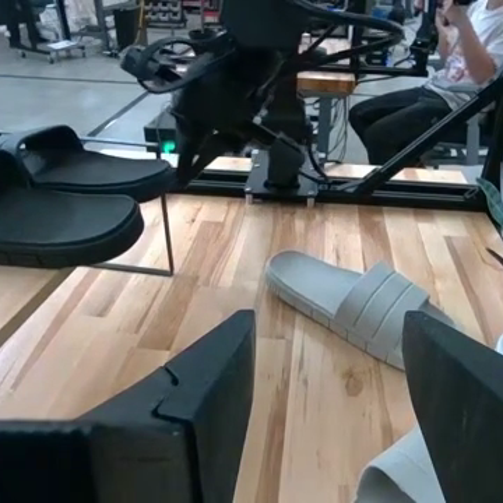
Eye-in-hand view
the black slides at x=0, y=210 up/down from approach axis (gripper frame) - Down by 3.9 centimetres.
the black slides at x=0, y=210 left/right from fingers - Left by 26.4 centimetres.
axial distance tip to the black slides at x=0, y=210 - 27.6 centimetres.
